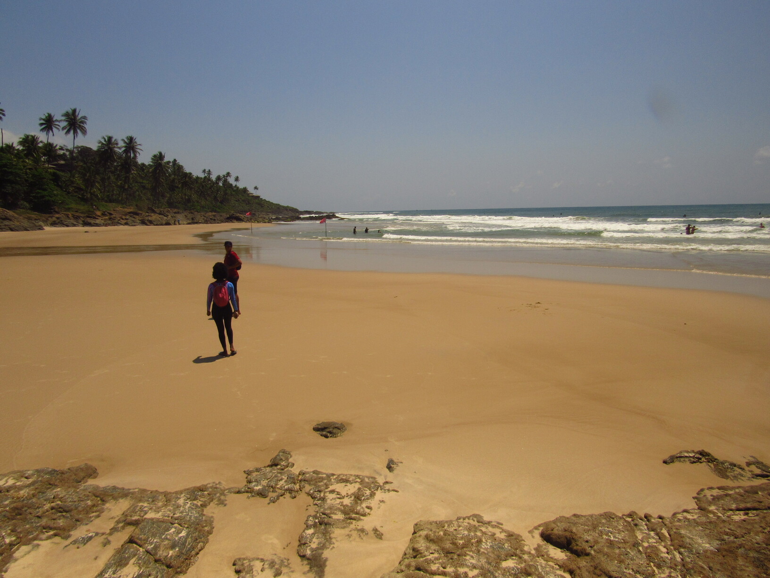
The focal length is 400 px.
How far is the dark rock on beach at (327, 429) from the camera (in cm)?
408.6
